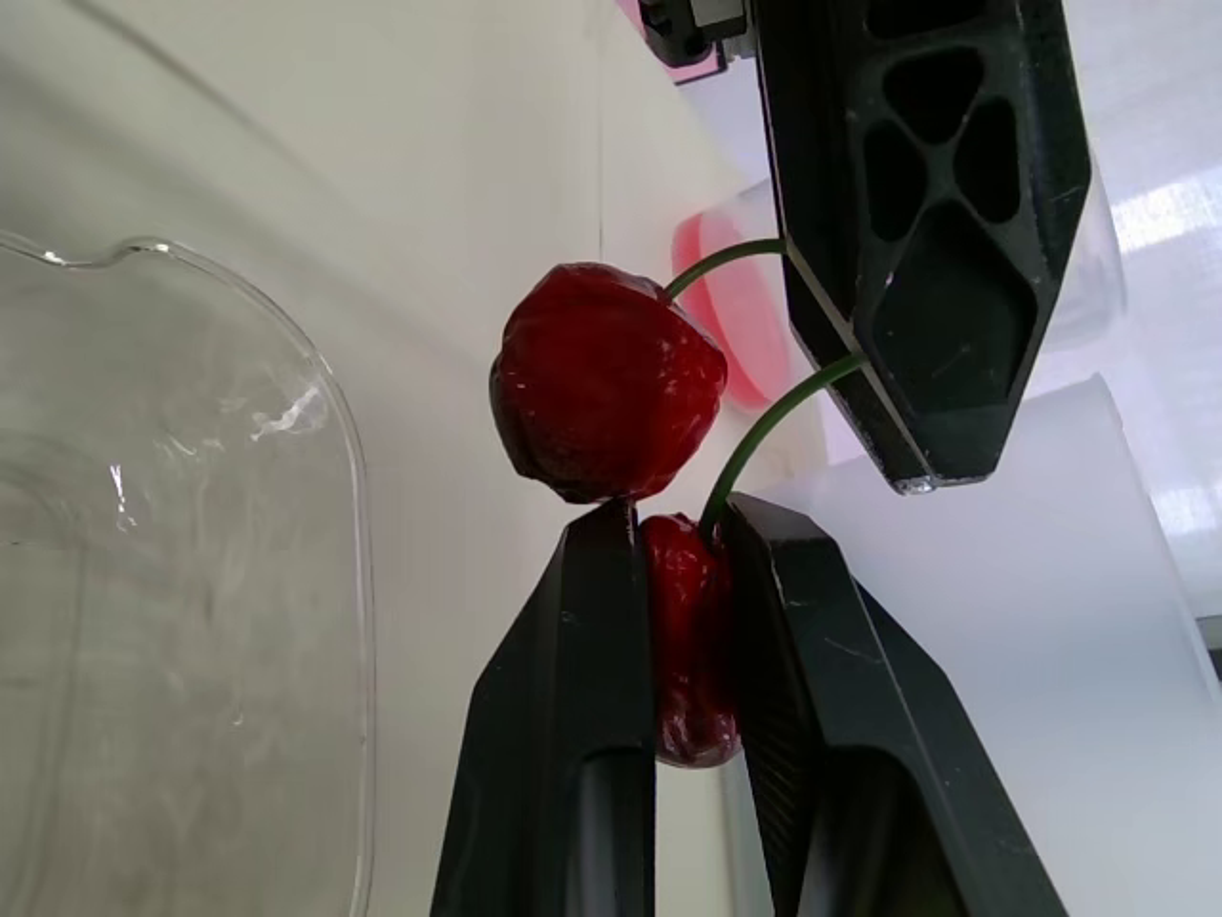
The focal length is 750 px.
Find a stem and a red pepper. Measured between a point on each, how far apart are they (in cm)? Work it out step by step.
Stem: at (854, 362), depth ≈ 7.8 cm
Red pepper: at (604, 386), depth ≈ 8.8 cm
Offset across the image ≈ 2.6 cm
Depth offset = 8.8 - 7.8 = 1.0 cm
Total distance = √(offset across the image² + depth offset²) = √(2.6² + 1.0²) = 2.8 cm
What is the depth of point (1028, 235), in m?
0.068
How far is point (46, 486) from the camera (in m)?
0.170
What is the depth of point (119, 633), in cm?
17.4
